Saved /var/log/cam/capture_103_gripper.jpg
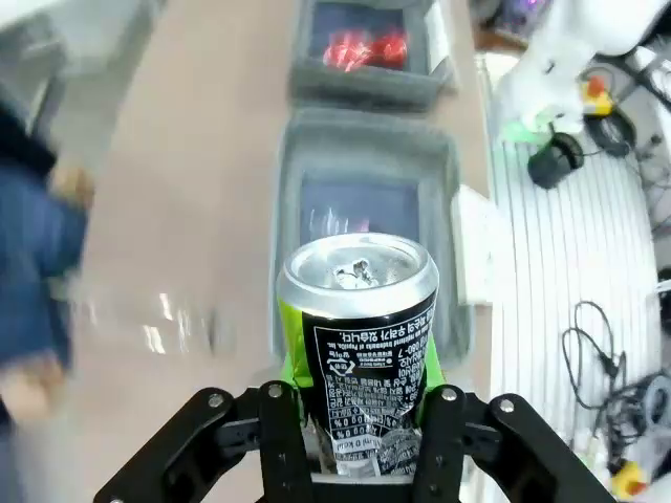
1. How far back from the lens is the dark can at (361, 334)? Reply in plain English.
Looks like 3.9 inches.
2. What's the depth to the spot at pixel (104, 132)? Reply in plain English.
Maybe 53.9 inches.
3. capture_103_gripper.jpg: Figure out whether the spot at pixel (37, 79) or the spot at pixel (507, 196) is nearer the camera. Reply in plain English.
The spot at pixel (507, 196) is closer to the camera.
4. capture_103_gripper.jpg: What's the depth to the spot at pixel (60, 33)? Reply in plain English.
Estimated at 44.8 inches.
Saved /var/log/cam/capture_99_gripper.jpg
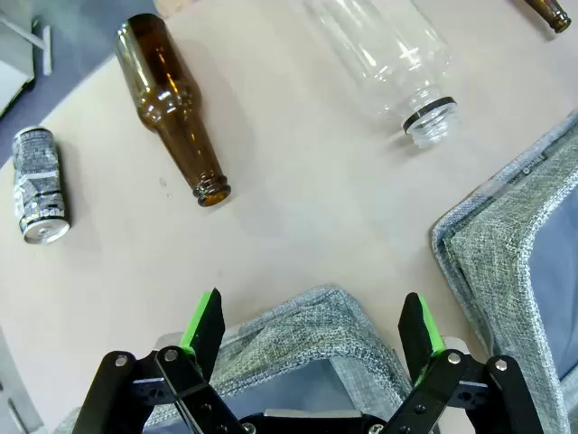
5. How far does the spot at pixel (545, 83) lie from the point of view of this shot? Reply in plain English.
Looks like 8.7 inches.
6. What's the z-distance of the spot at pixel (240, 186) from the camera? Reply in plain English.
That's 10.0 inches.
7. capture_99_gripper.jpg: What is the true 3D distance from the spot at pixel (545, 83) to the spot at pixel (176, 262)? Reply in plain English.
Roughly 14.8 inches.
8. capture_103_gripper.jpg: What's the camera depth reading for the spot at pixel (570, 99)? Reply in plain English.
24.3 inches from the camera.
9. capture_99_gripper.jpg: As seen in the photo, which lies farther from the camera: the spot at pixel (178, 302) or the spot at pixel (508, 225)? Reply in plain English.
The spot at pixel (178, 302) sits farther back.
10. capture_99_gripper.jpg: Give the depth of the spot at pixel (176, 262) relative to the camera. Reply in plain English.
I'd estimate 10.1 inches.
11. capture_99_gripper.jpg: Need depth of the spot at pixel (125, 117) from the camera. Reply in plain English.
Approximately 11.0 inches.
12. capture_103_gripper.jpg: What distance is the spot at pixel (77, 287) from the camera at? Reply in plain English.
It's roughly 18.5 inches from the lens.
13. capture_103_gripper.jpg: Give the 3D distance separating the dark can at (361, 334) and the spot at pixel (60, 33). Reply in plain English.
74.5 inches
